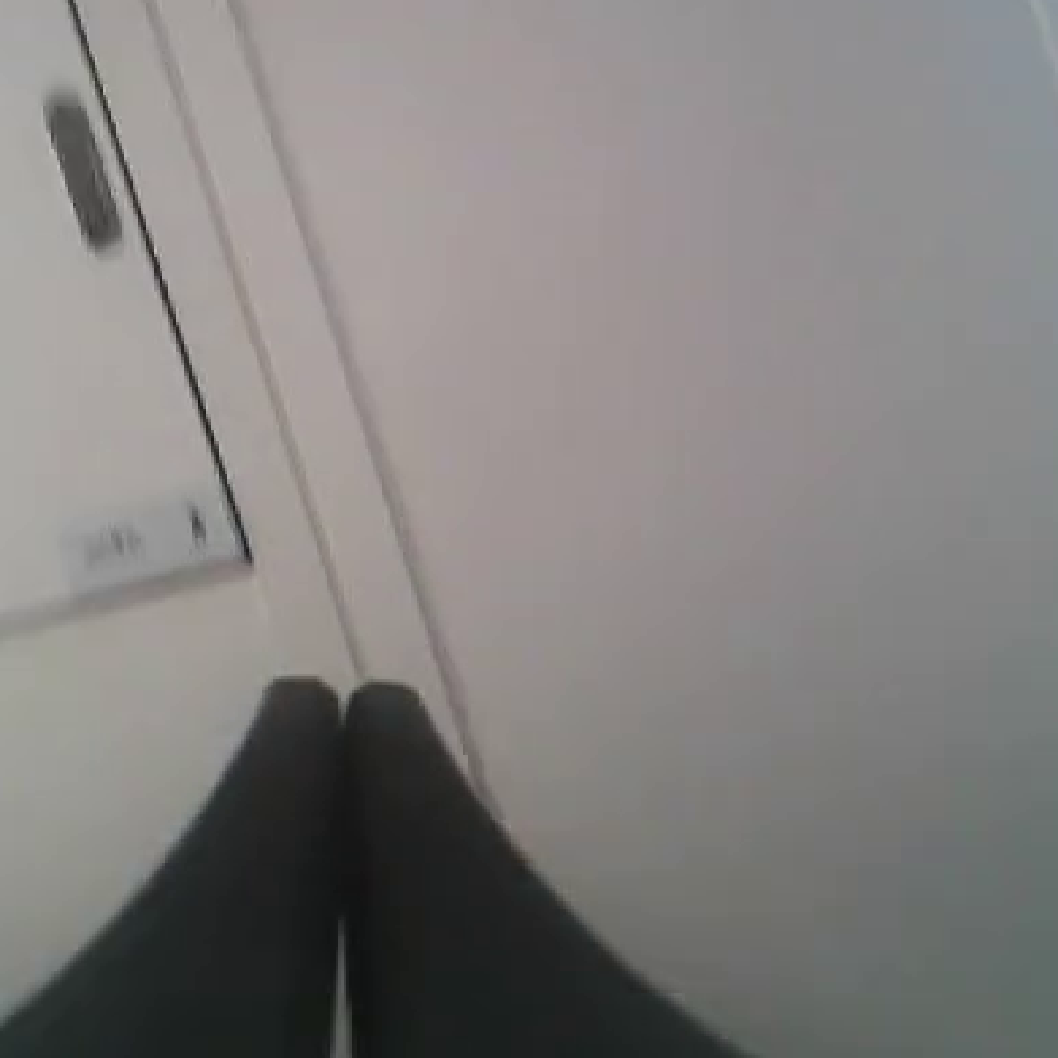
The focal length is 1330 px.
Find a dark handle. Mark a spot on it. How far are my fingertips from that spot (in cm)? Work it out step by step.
Where the fingertips would meet: at (328, 772), depth: about 12.0 cm
Dark handle: at (85, 171), depth: about 91.7 cm
Ahead = object depth - fingertip depth = 91.7 - 12.0 = 79.7 cm
Right of the fingertips: about -17.1 cm
Down from the fingertips: about -20.1 cm
Distance = sqrt(ahead^2 + right^2 + down^2) = sqrt(79.7^2 + (-17.1)^2 + (-20.1)^2) = 84.0 cm
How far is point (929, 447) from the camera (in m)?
0.910
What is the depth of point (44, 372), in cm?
93.1
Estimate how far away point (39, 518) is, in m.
0.936
